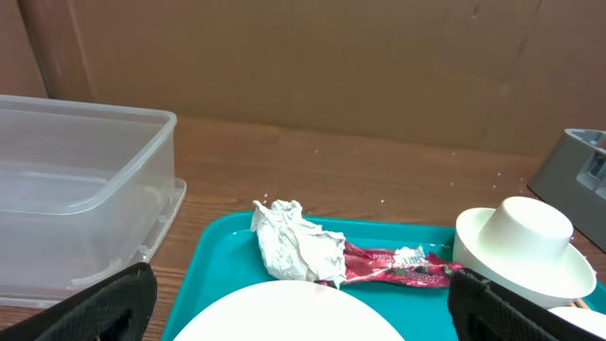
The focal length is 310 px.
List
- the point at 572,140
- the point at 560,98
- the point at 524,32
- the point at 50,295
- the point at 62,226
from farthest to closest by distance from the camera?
the point at 560,98 → the point at 524,32 → the point at 572,140 → the point at 50,295 → the point at 62,226

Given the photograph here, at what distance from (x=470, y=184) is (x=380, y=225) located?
0.758 feet

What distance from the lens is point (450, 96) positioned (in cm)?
57.2

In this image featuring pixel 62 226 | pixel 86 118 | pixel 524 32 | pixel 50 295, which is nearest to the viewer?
pixel 62 226

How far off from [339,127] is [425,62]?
19.2 cm

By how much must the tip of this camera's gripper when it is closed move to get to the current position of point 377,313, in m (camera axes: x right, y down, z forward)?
(0.061, 0.083, 0.158)

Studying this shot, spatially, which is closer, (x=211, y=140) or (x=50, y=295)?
(x=50, y=295)

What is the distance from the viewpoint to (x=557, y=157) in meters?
0.455

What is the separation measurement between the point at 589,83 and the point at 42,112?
852 millimetres

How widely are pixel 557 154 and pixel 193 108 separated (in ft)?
2.044

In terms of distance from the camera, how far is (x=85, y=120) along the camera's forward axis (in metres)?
0.359

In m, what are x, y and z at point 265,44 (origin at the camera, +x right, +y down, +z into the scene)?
(-0.068, -0.223, 0.537)

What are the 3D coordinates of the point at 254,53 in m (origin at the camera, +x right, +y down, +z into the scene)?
(-0.089, -0.210, 0.547)

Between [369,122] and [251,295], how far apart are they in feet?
1.418

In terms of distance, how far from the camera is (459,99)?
0.575 metres

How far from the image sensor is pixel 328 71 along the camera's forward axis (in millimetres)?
557

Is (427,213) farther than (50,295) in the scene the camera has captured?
Yes

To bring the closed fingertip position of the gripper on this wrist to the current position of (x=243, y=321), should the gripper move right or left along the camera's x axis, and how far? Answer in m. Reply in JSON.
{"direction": "left", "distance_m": 0.048}

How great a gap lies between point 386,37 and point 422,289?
16.24 inches

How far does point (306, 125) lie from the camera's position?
2.012 feet

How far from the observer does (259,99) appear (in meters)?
0.590

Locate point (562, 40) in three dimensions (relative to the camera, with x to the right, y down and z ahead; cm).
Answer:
(43.8, -22.2, 51.6)

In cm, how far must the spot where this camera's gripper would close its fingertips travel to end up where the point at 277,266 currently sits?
19.5

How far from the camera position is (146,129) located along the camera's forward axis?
1.168 feet

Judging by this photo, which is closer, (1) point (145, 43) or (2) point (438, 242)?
(2) point (438, 242)

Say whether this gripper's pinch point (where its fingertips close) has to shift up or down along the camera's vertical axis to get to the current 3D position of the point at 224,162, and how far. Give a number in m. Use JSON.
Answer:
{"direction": "up", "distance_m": 0.048}

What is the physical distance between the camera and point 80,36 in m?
0.542
